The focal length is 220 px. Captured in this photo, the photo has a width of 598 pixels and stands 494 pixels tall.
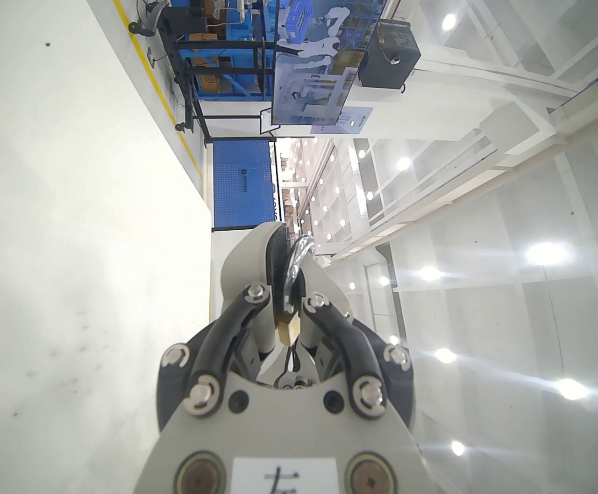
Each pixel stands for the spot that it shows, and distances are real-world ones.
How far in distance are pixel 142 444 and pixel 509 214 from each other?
188.46 inches

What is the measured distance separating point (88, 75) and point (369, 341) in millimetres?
302

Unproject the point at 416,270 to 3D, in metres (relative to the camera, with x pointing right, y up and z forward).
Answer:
(2.519, -0.454, 4.396)

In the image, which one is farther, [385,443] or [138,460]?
[138,460]

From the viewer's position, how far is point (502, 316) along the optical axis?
317.6 cm

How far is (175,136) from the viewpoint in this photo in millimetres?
2170

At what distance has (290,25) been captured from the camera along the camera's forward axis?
1665 mm

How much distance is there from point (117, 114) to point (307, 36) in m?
2.233

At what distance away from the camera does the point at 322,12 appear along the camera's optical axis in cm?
161.3

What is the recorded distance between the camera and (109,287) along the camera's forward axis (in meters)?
0.213

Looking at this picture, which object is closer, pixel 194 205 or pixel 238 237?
pixel 194 205

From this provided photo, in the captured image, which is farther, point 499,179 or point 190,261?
point 499,179

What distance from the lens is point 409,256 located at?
4.551 metres

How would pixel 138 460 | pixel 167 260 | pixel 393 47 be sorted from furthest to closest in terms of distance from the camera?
pixel 393 47 > pixel 167 260 > pixel 138 460

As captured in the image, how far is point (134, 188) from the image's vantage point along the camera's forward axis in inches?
10.47

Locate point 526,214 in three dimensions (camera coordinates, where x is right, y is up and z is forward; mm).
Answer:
(3546, 485, 3112)

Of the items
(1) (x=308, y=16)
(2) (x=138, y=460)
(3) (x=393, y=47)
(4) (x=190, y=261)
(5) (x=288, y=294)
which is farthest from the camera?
(3) (x=393, y=47)

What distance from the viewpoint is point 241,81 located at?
2426 millimetres

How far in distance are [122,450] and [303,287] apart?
285mm

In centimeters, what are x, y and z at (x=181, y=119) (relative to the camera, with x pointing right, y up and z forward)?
(-117.2, 137.7, 235.5)

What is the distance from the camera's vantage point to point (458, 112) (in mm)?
3006

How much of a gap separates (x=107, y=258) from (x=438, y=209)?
4988mm

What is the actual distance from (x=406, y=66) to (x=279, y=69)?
1.538m
